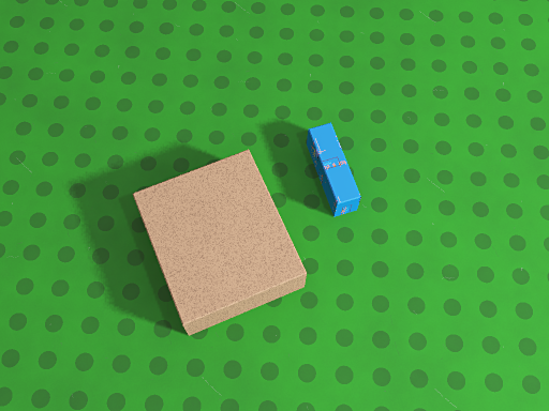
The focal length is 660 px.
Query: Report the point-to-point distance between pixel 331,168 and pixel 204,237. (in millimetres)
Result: 113
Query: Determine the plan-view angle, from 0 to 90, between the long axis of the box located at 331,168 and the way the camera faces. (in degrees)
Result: 19
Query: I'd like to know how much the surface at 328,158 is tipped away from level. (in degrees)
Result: 0
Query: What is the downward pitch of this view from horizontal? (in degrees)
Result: 68
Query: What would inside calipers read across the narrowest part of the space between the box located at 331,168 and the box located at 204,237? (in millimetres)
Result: 45
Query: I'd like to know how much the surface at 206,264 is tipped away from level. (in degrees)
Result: 0
